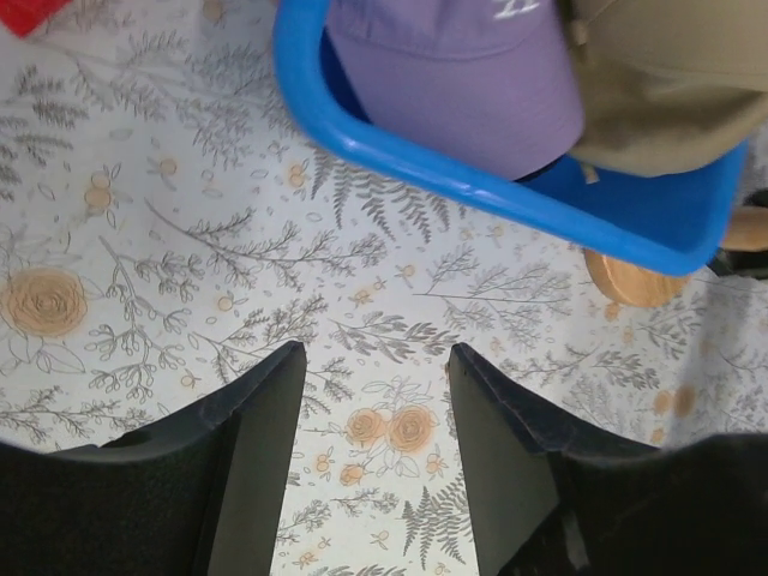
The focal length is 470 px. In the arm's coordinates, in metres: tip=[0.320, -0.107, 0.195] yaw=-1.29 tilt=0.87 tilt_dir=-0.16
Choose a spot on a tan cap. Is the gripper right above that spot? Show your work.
Tan cap: pixel (673, 71)
Where the gripper would land: (258, 295)
Error right in the image ≈ 0.219 m
Error up in the image ≈ 0.137 m
Image right, in the arm's axes = (cos(yaw), sin(yaw)) = (cos(-1.29), sin(-1.29)) = (0.277, -0.961)
Image up, in the arm's axes = (-sin(yaw), cos(yaw)) = (0.961, 0.277)
Move = error right * image right + error up * image up = 0.219 * (0.277, -0.961) + 0.137 * (0.961, 0.277) = (0.192, -0.173) m
Goal = tip + move = (0.320, -0.107) + (0.192, -0.173) = (0.512, -0.280) m
Length of the move = sqrt(0.192^2 + (-0.173)^2) = 0.258 m
Lined up (within 0.02 m)? 0.258 >= 0.02, so no
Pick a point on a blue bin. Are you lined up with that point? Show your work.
Blue bin: pixel (663, 225)
Where the gripper would land: (258, 295)
Error right in the image ≈ 0.254 m
Error up in the image ≈ 0.047 m
Image right, in the arm's axes = (cos(yaw), sin(yaw)) = (cos(-1.29), sin(-1.29)) = (0.277, -0.961)
Image up, in the arm's axes = (-sin(yaw), cos(yaw)) = (0.961, 0.277)
Move = error right * image right + error up * image up = 0.254 * (0.277, -0.961) + 0.047 * (0.961, 0.277) = (0.116, -0.231) m
Goal = tip + move = (0.320, -0.107) + (0.116, -0.231) = (0.436, -0.338) m
Length of the move = sqrt(0.116^2 + (-0.231)^2) = 0.258 m
Lined up (within 0.02 m)? 0.258 >= 0.02, so no
